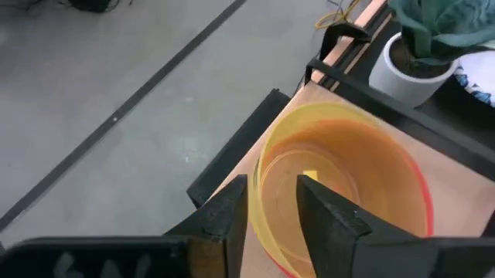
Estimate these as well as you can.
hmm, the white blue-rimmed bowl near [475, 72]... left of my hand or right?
right
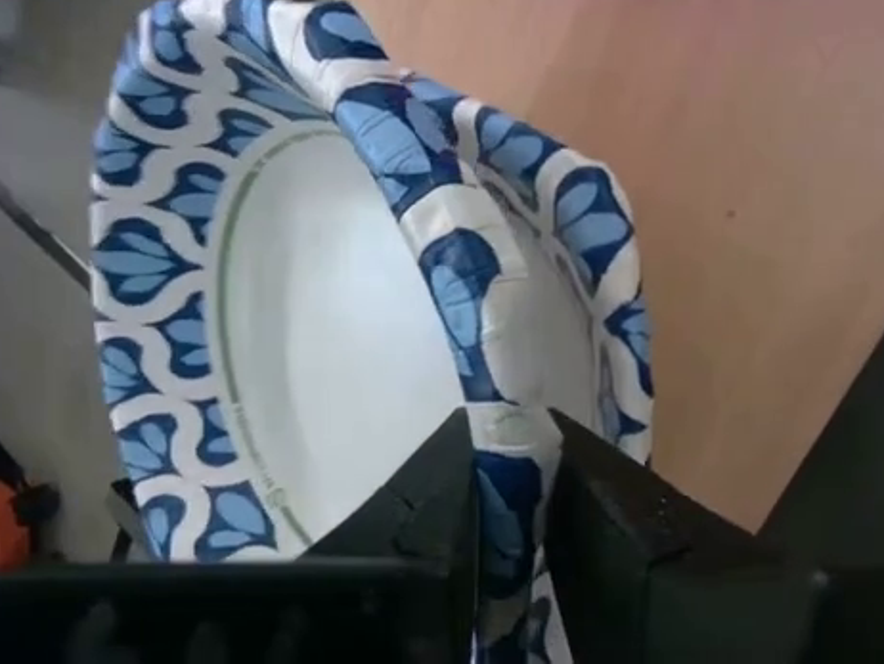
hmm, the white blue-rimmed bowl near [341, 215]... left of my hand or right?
left
